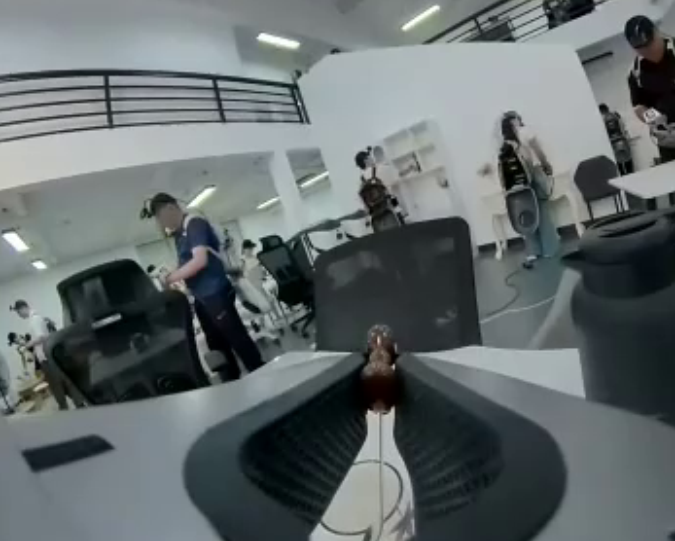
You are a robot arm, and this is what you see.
Of the two, the spot at pixel column 514, row 125 and the spot at pixel column 355, row 74, which one is farther back?
A) the spot at pixel column 355, row 74
B) the spot at pixel column 514, row 125
A

What's farther from the viewpoint: the spot at pixel column 232, row 67 or the spot at pixel column 588, row 158?
A) the spot at pixel column 588, row 158
B) the spot at pixel column 232, row 67
B

Compare the depth of the spot at pixel column 652, row 224 and the spot at pixel column 617, row 397. Which is farther?
A) the spot at pixel column 617, row 397
B) the spot at pixel column 652, row 224
A

How far off is the spot at pixel column 518, row 329 from whoever took this picture?
A) 2.9 feet
B) 17.5 feet
C) 5.3 feet
D) 9.7 feet
C

Find the distance between the spot at pixel column 588, row 158 and the spot at pixel column 232, row 67.
A) 6.7 feet
B) 16.4 feet
C) 10.5 feet
D) 25.8 feet
B

Judging from the image, how far is the spot at pixel column 617, row 397 from the spot at pixel column 652, row 224?
A) 0.9 feet
B) 0.5 feet
B

